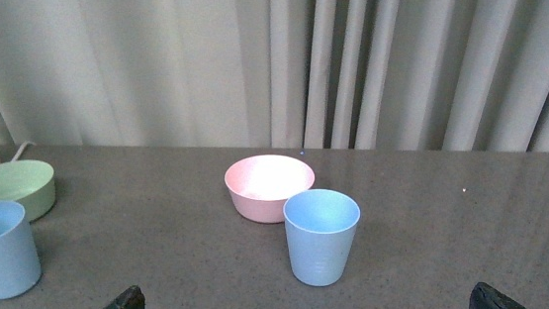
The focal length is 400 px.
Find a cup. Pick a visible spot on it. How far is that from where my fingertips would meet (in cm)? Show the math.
Where the fingertips would meet: at (304, 295), depth ≈ 10.0 cm
Cup: at (322, 217), depth ≈ 43.6 cm
Forward = object depth − fingertip depth = 43.6 − 10.0 = 33.6 cm
Right of the fingertips ≈ 4.7 cm
Down from the fingertips ≈ -1.1 cm
Total distance = √(forward² + right² + down²) = √(33.6² + 4.7² + (-1.1)²) = 33.9 cm
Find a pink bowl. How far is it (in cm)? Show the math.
Pixel: (260, 182)
Edge pixels: (228, 188), (309, 188)
Apparent size = 309 − 228 = 81 px
Real size ≈ 10.8 cm
Depth = focal length × real size / apparent size = 400 × 10.8 / 81 = 53.3 cm
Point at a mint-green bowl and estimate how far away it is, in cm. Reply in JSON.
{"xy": [26, 182], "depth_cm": 57.7}
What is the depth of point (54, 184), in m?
0.60
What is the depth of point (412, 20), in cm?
58.2
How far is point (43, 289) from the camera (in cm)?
41.6
